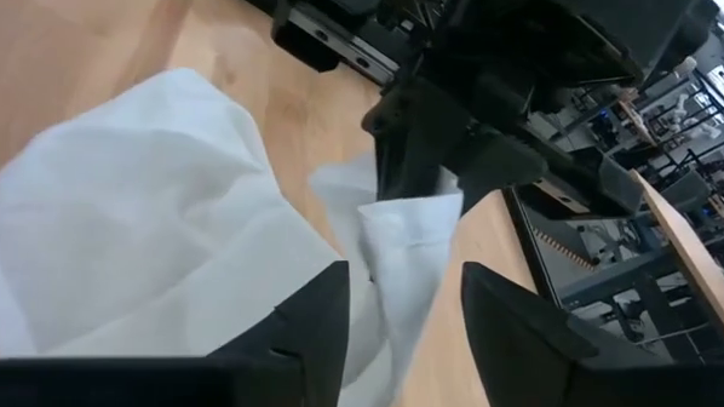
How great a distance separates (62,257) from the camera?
217 mm

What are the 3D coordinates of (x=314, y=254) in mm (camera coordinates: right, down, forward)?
(-39, 43, 324)

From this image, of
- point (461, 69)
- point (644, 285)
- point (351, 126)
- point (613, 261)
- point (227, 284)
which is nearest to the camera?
point (461, 69)

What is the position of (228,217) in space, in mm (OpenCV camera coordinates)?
(-95, 10, 281)

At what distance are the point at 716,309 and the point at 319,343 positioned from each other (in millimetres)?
1997

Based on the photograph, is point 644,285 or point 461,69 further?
point 644,285

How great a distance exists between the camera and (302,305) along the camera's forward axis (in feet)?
0.25

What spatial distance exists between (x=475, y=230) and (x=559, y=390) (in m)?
0.50

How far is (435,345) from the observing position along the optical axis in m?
0.37

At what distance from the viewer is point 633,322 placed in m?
2.54

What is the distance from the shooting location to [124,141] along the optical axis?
0.842 feet

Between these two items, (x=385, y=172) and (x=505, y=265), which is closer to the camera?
(x=385, y=172)

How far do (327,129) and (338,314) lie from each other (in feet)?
1.22

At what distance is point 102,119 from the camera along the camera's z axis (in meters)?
0.26

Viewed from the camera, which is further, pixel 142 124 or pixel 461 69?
pixel 142 124

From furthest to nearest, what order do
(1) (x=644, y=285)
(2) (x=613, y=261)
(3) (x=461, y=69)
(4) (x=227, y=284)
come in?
(2) (x=613, y=261), (1) (x=644, y=285), (4) (x=227, y=284), (3) (x=461, y=69)

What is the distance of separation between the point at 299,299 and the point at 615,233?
4354mm

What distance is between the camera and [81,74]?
28.4cm

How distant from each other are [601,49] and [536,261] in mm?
509

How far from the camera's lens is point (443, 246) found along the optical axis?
0.15 m

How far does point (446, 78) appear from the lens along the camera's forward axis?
0.516ft

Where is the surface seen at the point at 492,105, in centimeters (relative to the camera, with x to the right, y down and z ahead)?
(5.3, -4.0, 15.9)

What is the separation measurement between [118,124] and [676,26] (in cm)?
29.6
